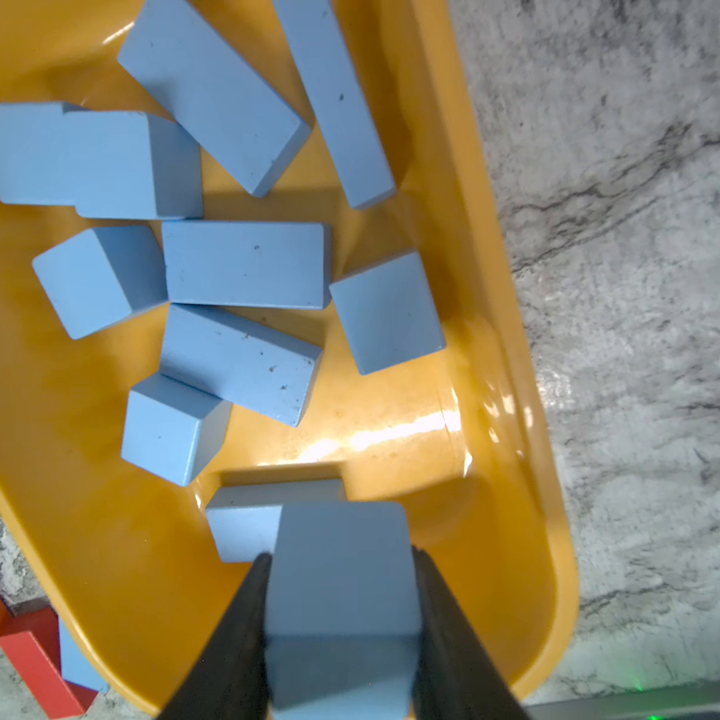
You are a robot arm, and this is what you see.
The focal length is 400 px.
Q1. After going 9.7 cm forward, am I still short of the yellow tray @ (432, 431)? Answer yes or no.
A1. no

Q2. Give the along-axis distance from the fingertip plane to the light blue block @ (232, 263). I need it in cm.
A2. 7.8 cm

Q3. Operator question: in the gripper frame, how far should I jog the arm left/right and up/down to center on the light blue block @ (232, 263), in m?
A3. left 0.041 m, then up 0.049 m

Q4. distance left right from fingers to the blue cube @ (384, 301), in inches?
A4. right 0.5 in

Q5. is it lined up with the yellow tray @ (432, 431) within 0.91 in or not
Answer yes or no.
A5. no

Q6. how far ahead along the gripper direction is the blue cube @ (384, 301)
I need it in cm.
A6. 5.7 cm

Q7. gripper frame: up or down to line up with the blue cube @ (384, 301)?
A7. up

